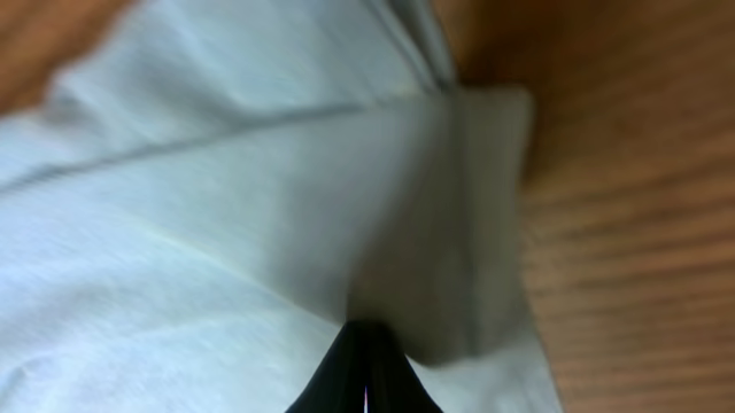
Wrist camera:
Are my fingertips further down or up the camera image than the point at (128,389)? up
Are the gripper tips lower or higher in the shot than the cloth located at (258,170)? lower
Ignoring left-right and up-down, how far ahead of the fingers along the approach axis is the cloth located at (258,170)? about 1.9 centimetres
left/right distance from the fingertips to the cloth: left by 2.7 centimetres
